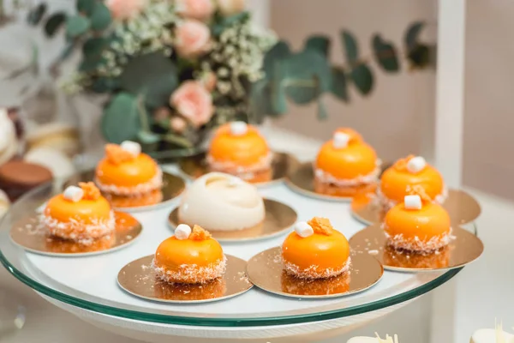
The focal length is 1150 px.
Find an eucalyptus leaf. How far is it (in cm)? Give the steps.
Location: (151, 78)
Opposite edges: (123, 69), (177, 86)
Apparent span = sqrt((177 - 123)**2 + (86 - 69)**2) = 57 px
Physical span ~ 6.0 cm
Depth = focal length * physical span / apparent span = 1150 * 6.0 / 57 = 121.1 cm
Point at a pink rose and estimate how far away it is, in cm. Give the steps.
Location: (193, 103)
Opposite edges: (180, 86), (208, 121)
Apparent span = sqrt((208 - 180)**2 + (121 - 86)**2) = 45 px
Physical span ~ 4.8 cm
Depth = focal length * physical span / apparent span = 1150 * 4.8 / 45 = 122.7 cm
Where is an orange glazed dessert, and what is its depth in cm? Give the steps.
Location: (189, 257)
Opposite edges: (153, 259), (224, 255)
Apparent span = sqrt((224 - 153)**2 + (259 - 255)**2) = 71 px
Physical span ~ 5.4 cm
Depth = focal length * physical span / apparent span = 1150 * 5.4 / 71 = 87.5 cm
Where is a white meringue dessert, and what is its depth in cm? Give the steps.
Location: (221, 203)
Opposite edges: (181, 201), (263, 206)
Apparent span = sqrt((263 - 181)**2 + (206 - 201)**2) = 82 px
Physical span ~ 7.1 cm
Depth = focal length * physical span / apparent span = 1150 * 7.1 / 82 = 99.6 cm
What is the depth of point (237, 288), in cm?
87.9
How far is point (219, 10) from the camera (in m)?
1.26
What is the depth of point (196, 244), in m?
0.89
